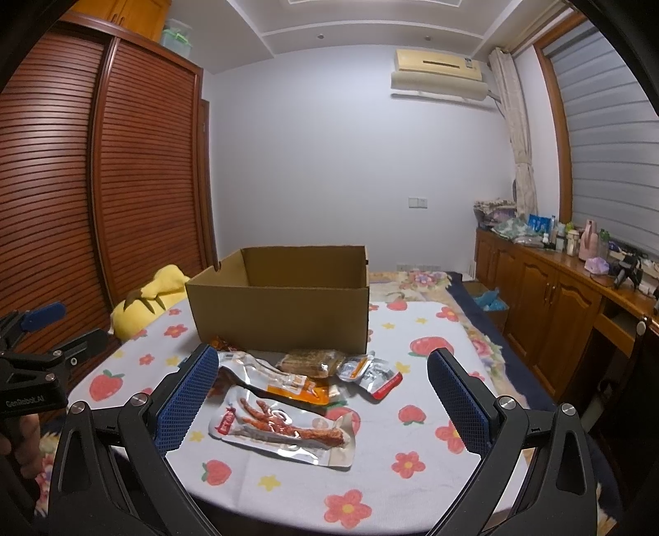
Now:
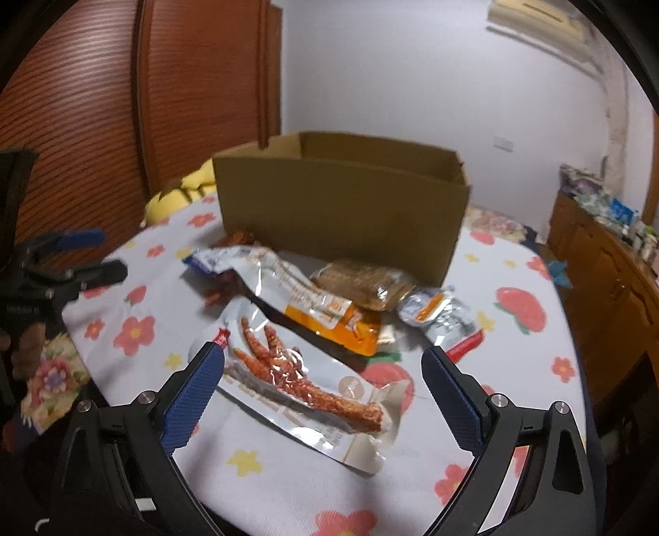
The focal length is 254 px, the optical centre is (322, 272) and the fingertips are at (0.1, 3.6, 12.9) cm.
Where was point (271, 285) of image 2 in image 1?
[254, 375]
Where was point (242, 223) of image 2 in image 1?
[216, 333]
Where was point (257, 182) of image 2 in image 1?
[224, 304]
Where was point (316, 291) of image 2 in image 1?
[283, 373]
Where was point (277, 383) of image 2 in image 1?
[275, 430]
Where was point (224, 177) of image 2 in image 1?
[196, 301]
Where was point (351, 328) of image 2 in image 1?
[310, 391]
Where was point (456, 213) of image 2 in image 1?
[363, 306]
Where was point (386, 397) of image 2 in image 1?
[342, 424]
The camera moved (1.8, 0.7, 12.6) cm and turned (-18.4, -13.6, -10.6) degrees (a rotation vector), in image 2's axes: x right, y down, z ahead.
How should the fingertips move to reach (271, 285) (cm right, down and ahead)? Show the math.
In image 1: (254, 375)
Lens distortion: too large to triangulate
Estimated depth ≈ 21.0 cm
Right of the camera = (x - centre x) * depth / focal length = (271 - 322) * 21.0 / 254 = -4.2 cm
Down from the camera = (y - centre y) * depth / focal length = (285 - 272) * 21.0 / 254 = 1.1 cm
Offset = (right, down, depth) - fingertips = (-4.2, 1.1, 21.0) - (0.1, 3.6, 12.9) = (-4.3, -2.5, 8.1) cm
Between the fingers? no
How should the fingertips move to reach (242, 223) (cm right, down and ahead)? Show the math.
In image 1: (216, 333)
Lens distortion: too large to triangulate
Estimated depth ≈ 32.4 cm
Right of the camera ≈ -10.7 cm
Down from the camera ≈ -6.6 cm
Offset = (right, down, depth) - fingertips = (-10.7, -6.6, 32.4) - (0.1, 3.6, 12.9) = (-10.8, -10.2, 19.5) cm
Between the fingers? no
